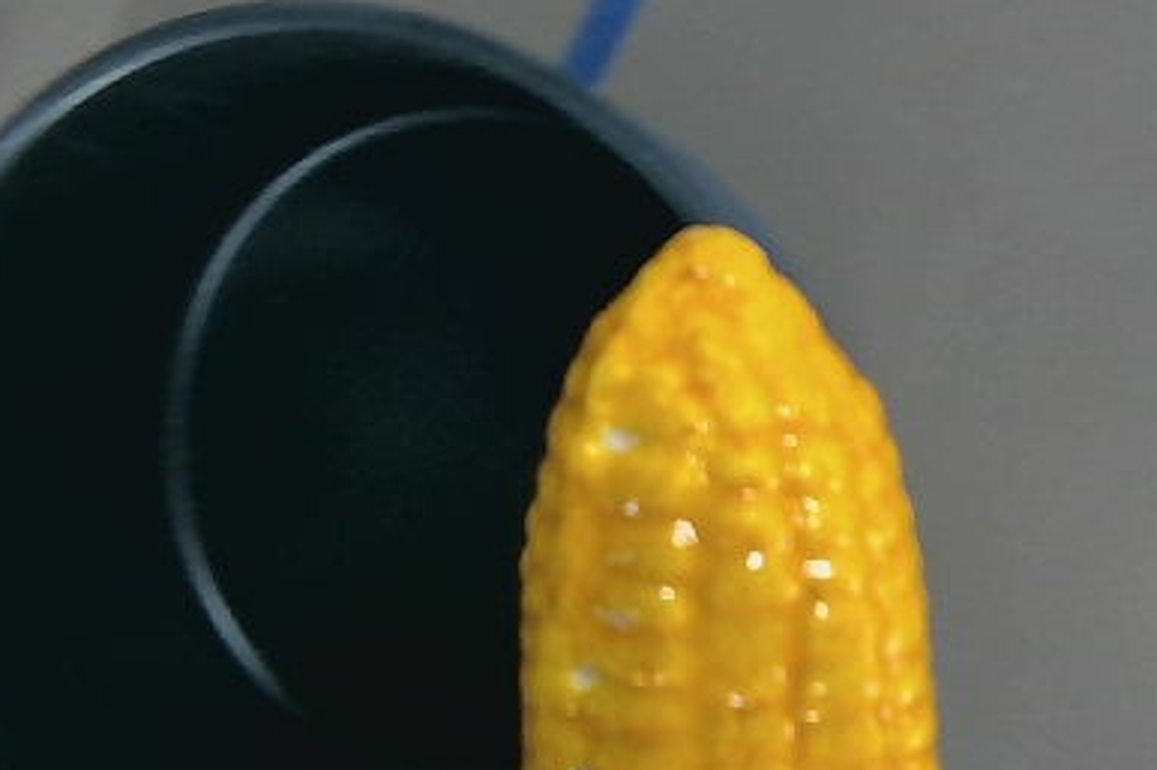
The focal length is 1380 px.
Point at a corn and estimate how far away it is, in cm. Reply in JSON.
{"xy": [726, 639], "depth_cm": 12.7}
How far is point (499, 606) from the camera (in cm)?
31.0
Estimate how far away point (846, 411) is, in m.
0.14
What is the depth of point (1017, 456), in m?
0.28
